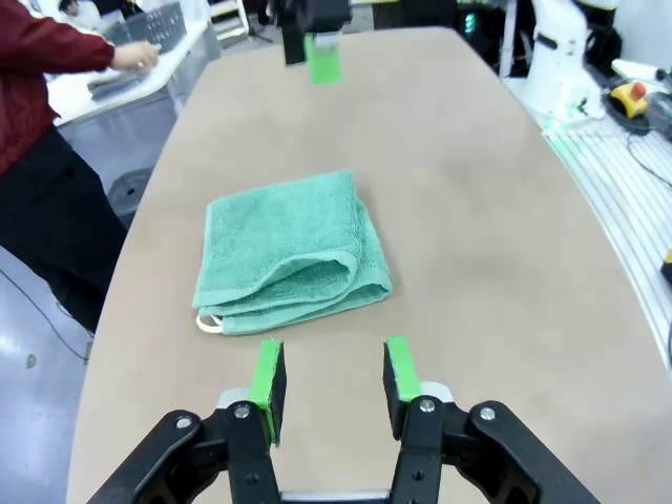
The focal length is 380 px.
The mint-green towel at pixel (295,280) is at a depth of 14.2 inches.
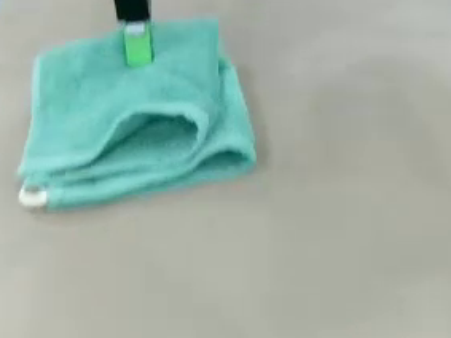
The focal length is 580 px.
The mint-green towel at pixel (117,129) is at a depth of 17.1 inches.
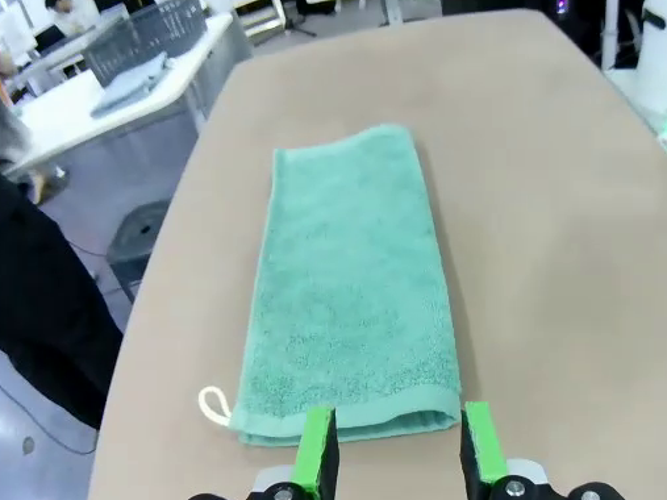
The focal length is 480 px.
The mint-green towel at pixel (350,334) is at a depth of 15.0 inches.
